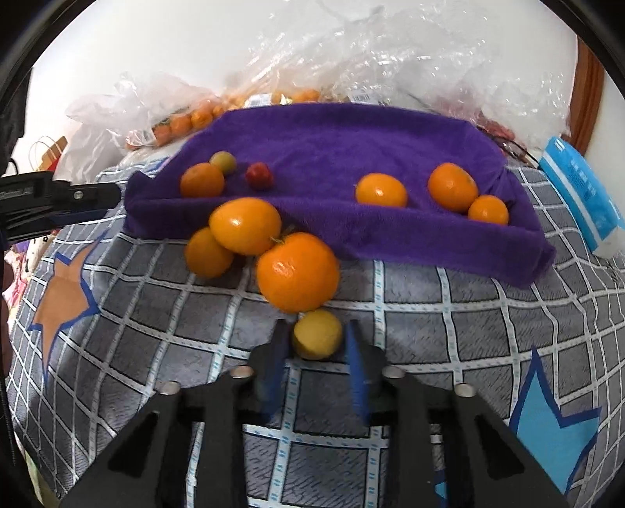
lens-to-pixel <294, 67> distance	27.4 cm.
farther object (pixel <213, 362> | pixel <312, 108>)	Pixel <312, 108>.
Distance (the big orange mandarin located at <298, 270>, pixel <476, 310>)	11.0 cm.
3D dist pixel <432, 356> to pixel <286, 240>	9.8 cm.
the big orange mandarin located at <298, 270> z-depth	10.9 cm.
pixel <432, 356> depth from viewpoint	11.1 cm.
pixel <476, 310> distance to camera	12.2 cm.
